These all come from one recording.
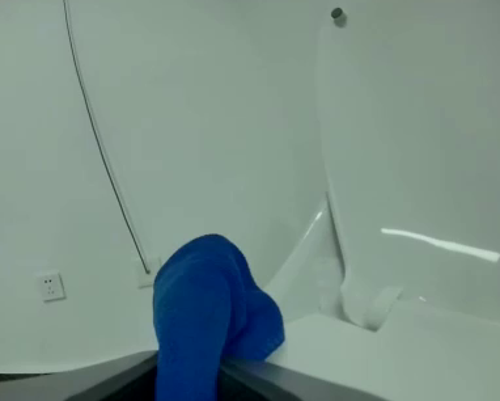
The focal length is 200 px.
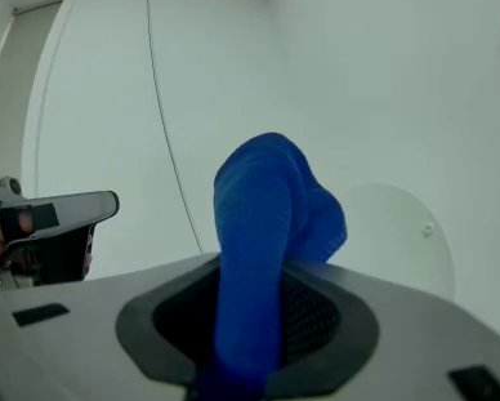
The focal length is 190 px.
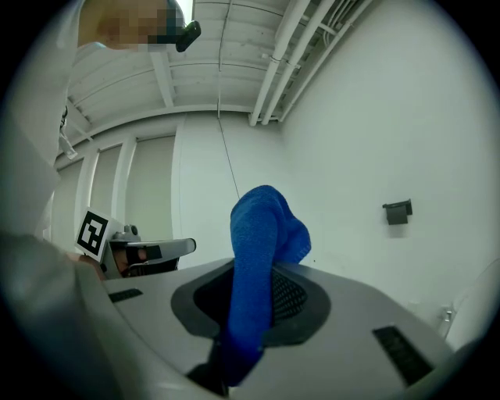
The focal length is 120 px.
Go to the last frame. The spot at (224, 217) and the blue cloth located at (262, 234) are 123 cm apart.
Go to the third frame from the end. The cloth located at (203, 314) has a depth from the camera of 8 cm.
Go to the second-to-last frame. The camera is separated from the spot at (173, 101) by 85 cm.
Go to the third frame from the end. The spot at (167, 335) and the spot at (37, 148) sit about 77 cm from each other.
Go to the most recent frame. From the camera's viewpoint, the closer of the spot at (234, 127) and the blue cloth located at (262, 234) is the blue cloth located at (262, 234).
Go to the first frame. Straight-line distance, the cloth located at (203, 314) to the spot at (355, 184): 17 cm.
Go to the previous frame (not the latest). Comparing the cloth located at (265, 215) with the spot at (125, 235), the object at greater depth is the spot at (125, 235).
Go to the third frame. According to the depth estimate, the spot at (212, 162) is 135 cm from the camera.
